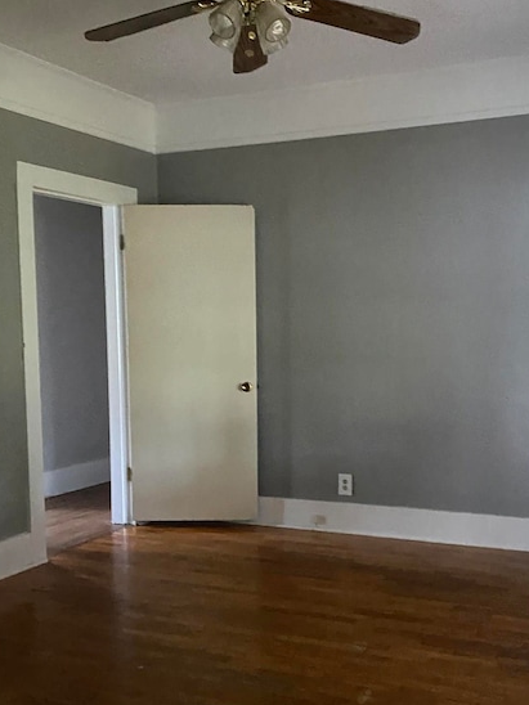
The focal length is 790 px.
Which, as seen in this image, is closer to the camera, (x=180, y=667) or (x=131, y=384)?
(x=180, y=667)

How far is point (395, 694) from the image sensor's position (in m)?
2.61

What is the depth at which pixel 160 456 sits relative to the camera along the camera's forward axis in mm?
4974

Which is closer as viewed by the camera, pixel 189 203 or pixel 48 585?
pixel 48 585

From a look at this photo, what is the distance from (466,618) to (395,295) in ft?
6.32

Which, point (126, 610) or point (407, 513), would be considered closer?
point (126, 610)

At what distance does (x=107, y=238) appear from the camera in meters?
5.02

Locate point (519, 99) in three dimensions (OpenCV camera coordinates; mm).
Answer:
(1349, -1334, 4190)

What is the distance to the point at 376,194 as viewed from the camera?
180 inches

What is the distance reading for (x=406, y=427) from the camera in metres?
4.51

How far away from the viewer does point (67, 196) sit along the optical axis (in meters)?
4.54

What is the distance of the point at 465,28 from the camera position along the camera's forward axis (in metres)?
3.73

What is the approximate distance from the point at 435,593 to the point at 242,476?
1.64 meters

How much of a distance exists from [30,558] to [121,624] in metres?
1.06

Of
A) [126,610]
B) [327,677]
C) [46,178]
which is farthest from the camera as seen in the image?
[46,178]

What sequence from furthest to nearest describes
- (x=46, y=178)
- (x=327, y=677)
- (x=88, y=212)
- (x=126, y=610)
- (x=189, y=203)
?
(x=88, y=212) > (x=189, y=203) > (x=46, y=178) > (x=126, y=610) > (x=327, y=677)

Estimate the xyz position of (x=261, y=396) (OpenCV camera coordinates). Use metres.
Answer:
(-0.01, 0.28, 4.95)

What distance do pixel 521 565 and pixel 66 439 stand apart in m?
3.69

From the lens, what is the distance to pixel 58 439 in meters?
6.17

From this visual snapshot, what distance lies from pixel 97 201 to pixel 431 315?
80.9 inches

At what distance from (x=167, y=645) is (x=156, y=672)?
23cm

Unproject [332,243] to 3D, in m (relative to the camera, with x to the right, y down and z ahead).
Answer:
(0.41, -0.64, 4.70)

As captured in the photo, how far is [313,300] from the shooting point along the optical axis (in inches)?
188
